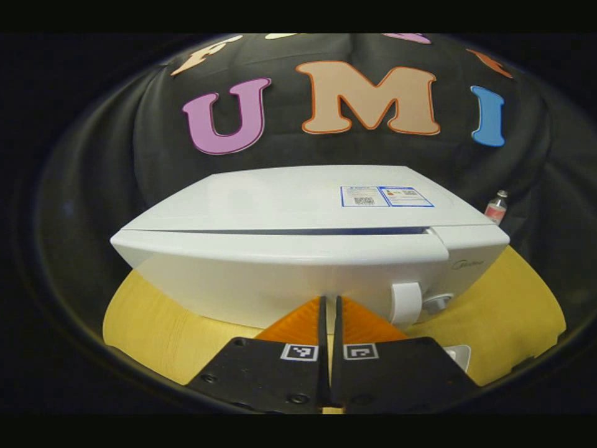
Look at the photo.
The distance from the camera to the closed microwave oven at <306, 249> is 128 millimetres.
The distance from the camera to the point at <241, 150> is 515 millimetres.
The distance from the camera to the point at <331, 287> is 138 millimetres.
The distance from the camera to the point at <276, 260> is 126 millimetres.
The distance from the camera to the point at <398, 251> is 114 millimetres.
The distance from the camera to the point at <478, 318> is 221 millimetres.
